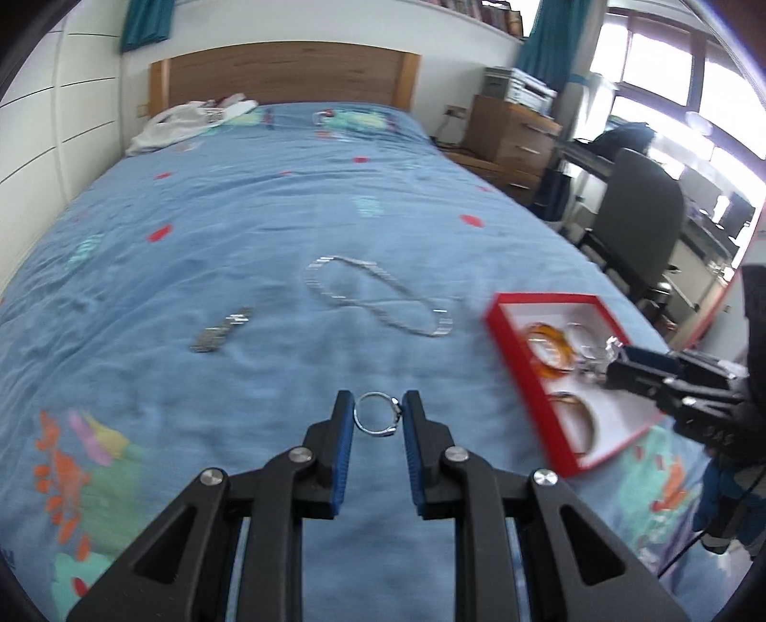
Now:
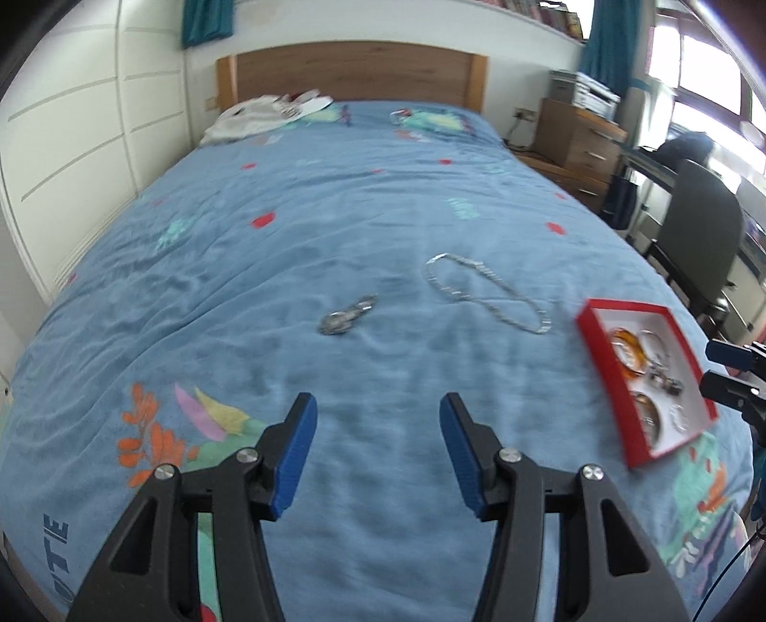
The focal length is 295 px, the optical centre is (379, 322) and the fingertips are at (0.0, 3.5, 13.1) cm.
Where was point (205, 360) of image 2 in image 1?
[94, 384]
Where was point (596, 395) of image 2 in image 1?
[508, 402]
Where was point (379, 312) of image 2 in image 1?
[254, 324]
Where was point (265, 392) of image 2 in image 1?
[140, 416]
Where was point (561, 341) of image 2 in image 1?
[463, 343]
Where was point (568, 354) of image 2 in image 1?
[472, 357]
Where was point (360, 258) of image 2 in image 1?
[244, 266]
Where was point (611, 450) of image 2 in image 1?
[529, 464]
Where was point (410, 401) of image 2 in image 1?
[278, 421]
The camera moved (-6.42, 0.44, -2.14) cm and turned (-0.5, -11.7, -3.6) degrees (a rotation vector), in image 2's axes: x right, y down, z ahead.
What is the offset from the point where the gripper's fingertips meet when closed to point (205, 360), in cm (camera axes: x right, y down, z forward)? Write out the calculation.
Same point in image 1: (94, 384)
Lens distortion: too large to triangulate
Estimated depth ≈ 24.8 cm
Right of the camera ≈ -16.9 cm
Down from the camera ≈ 3.7 cm
From the fingertips = (right, down, depth) - fingertips = (-16.9, 3.7, 24.8) - (0.0, 3.5, 13.1) = (-16.9, 0.2, 11.7) cm
If I closed now, would that point be between the fingertips? no
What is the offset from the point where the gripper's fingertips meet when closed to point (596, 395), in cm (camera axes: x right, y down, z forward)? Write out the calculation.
Same point in image 1: (508, 402)
Lens distortion: too large to triangulate
Estimated depth ≈ 23.5 cm
Right of the camera ≈ 22.2 cm
Down from the camera ≈ 7.5 cm
From the fingertips = (right, down, depth) - fingertips = (22.2, 7.5, 23.5) - (0.0, 3.5, 13.1) = (22.2, 4.0, 10.4) cm
If I closed now, would that point be between the fingertips? no
